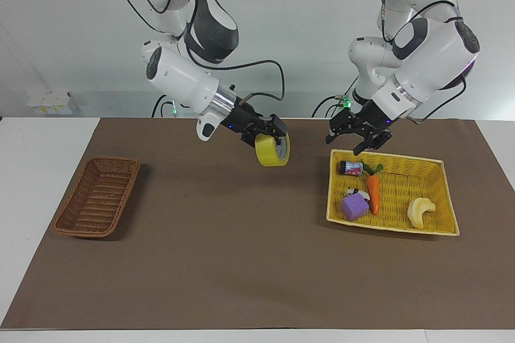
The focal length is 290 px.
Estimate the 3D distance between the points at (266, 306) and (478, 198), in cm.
81.6
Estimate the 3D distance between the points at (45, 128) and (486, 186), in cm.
171.0
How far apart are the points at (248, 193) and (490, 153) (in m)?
0.954
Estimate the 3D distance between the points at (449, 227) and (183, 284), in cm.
81.2
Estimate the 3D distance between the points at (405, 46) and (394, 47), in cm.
3.5
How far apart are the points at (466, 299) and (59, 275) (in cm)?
116.5
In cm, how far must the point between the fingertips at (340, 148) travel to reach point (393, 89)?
21.0
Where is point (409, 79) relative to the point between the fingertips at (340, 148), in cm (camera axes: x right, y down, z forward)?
8.9, -11.6, -18.6
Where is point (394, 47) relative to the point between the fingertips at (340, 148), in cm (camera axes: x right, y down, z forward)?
8.1, -19.9, -13.6
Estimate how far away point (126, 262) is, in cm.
87.9
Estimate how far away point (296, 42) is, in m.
1.642
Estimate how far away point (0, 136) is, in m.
1.169
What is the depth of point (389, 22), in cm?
101.2
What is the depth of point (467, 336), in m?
0.777
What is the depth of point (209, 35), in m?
0.575
